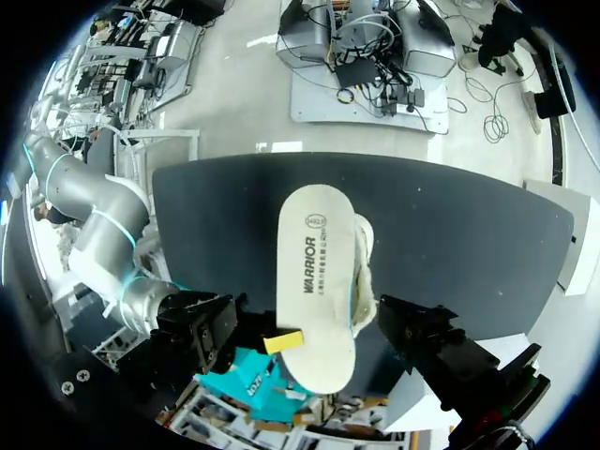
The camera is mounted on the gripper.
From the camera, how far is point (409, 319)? approx. 7.1 centimetres
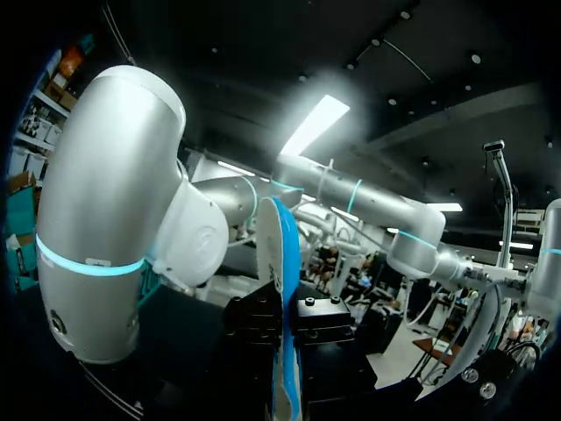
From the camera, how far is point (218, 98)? approx. 267.0 centimetres
